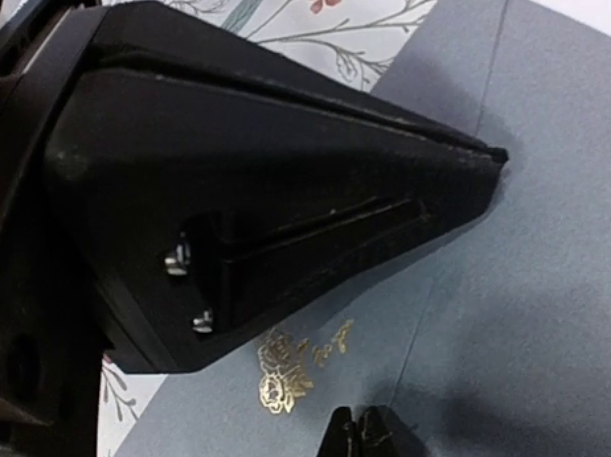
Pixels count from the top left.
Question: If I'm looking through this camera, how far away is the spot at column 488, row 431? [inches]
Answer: 3.3 inches from the camera.

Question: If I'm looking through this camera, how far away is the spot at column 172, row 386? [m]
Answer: Approximately 0.136 meters.

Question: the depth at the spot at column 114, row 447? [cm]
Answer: The camera is 15.0 centimeters from the spot at column 114, row 447.

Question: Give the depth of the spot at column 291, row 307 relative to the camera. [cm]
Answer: It's roughly 9.4 centimeters from the lens.

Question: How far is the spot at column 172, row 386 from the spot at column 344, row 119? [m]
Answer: Estimated: 0.107 meters.

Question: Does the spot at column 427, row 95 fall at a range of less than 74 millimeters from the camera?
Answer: No

